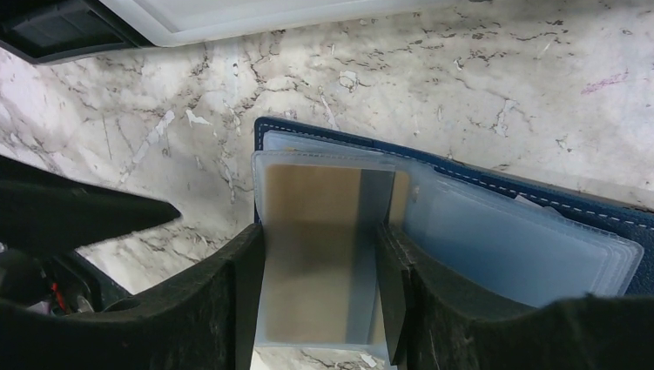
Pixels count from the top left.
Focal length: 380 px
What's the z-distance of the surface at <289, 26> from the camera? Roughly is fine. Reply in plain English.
The camera is 12 cm from the surface at <289, 26>.
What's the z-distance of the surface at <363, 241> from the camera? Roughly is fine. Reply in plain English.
The camera is 15 cm from the surface at <363, 241>.
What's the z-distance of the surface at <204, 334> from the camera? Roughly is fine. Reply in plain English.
The camera is 8 cm from the surface at <204, 334>.
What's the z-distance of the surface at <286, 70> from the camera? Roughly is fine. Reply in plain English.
The camera is 16 cm from the surface at <286, 70>.
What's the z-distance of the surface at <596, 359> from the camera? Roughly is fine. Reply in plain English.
The camera is 3 cm from the surface at <596, 359>.
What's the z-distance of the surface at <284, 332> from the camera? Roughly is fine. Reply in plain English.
The camera is 17 cm from the surface at <284, 332>.
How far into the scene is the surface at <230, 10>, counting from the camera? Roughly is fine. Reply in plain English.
Somewhere near 12 cm.
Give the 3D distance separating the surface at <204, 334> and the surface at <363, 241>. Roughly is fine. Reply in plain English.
About 8 cm, straight-line.
